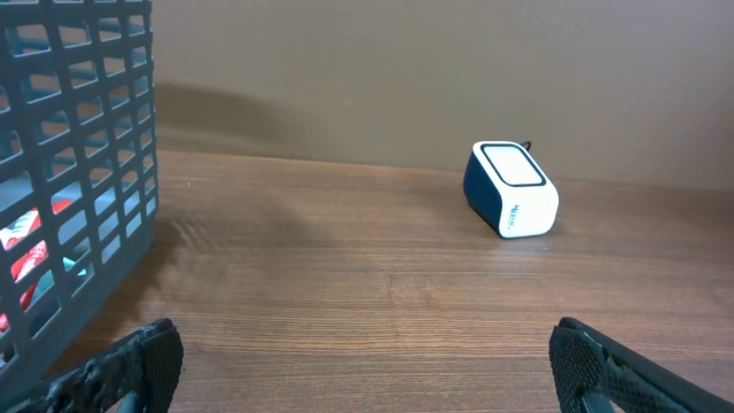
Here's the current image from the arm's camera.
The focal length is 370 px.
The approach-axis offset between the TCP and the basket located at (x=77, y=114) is 147 millimeters.
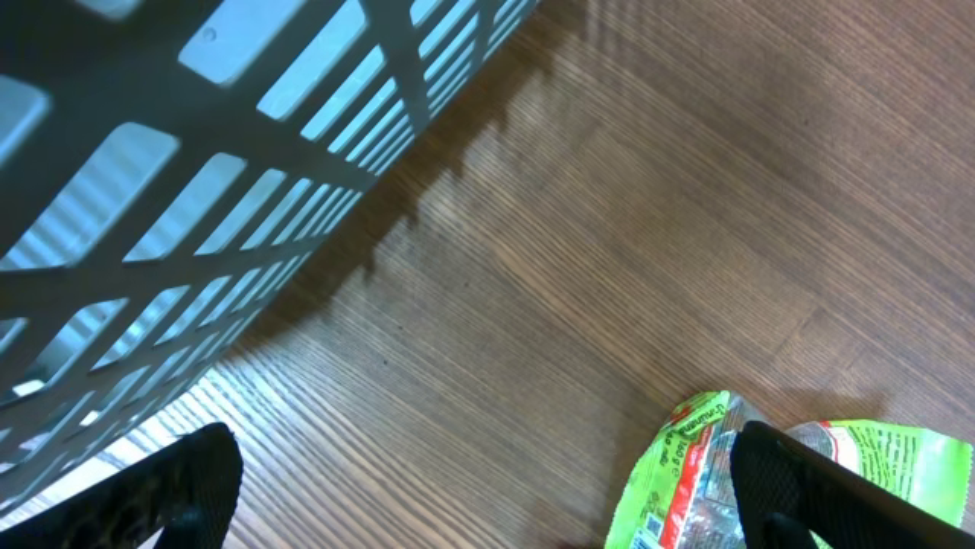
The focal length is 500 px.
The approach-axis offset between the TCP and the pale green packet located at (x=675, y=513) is 105 millimeters.
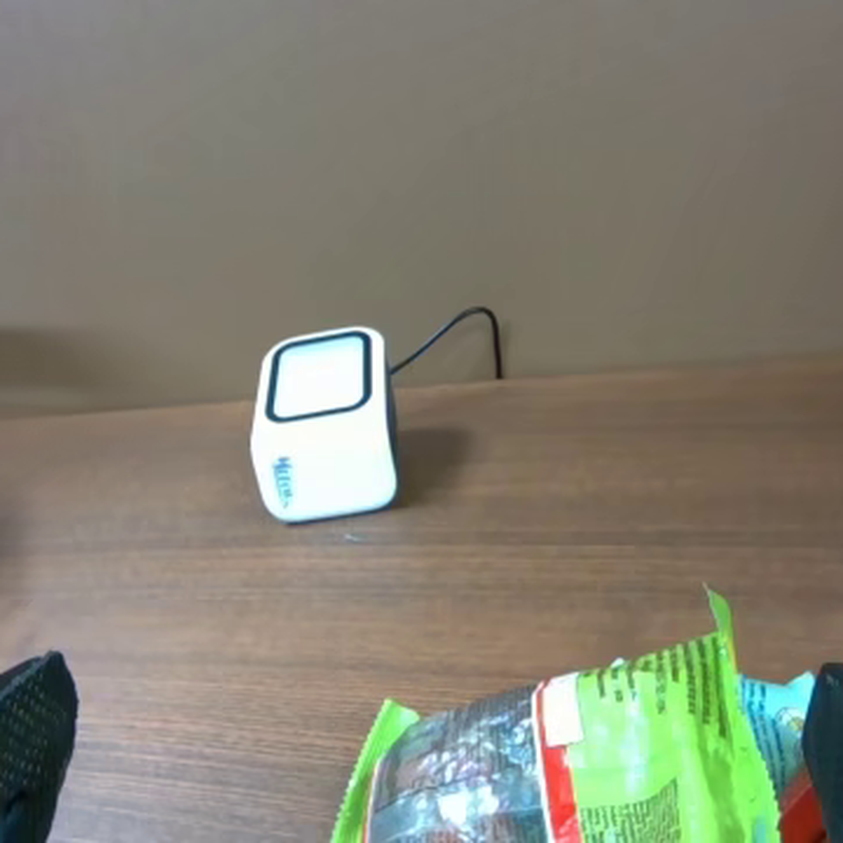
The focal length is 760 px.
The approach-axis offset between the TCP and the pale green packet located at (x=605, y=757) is 94 millimeters.
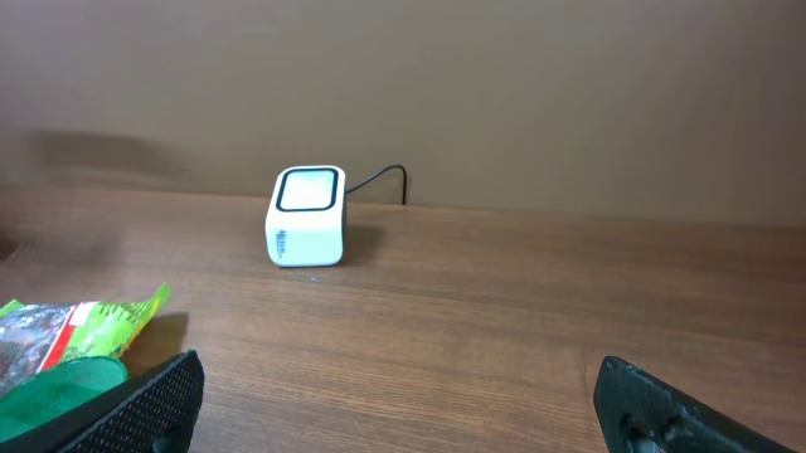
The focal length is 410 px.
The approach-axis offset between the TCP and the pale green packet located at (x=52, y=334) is 197 millimeters.
